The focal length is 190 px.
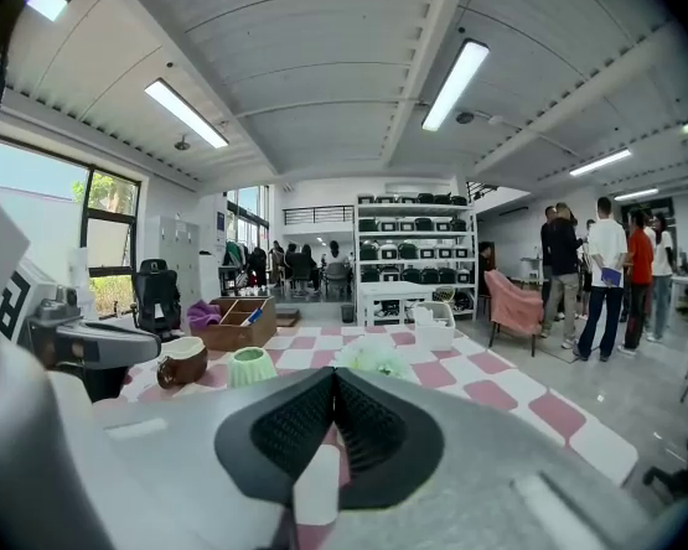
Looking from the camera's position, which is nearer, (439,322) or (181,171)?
(439,322)

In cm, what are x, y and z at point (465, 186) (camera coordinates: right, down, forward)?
(230.3, -167.1, 300.2)

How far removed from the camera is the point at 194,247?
2731 mm

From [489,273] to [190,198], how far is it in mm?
5142

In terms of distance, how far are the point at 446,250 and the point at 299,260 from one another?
2668mm

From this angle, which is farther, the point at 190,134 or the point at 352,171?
the point at 352,171

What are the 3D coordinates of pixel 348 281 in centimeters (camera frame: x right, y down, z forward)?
(10.3, 14.0, 384.4)

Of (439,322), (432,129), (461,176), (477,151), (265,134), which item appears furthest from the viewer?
(461,176)

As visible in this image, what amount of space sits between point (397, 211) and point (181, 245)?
11.745 feet

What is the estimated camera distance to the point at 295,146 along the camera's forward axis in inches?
101.33

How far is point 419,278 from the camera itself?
2768mm

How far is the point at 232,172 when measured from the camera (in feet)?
10.010

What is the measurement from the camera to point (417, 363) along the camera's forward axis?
346 millimetres

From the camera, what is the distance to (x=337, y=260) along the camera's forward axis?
368.0 cm

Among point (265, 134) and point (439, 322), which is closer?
point (439, 322)

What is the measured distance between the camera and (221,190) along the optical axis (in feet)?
10.285

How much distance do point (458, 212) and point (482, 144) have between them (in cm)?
123.3

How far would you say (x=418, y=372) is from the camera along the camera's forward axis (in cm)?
31.5

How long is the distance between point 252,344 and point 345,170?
10.992ft

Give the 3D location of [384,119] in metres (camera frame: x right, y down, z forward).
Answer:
(0.558, -2.071, 2.044)

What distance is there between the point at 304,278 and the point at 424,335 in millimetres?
3441

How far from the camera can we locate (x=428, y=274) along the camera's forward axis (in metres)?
2.766

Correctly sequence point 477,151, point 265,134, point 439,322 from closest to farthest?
point 439,322 → point 265,134 → point 477,151
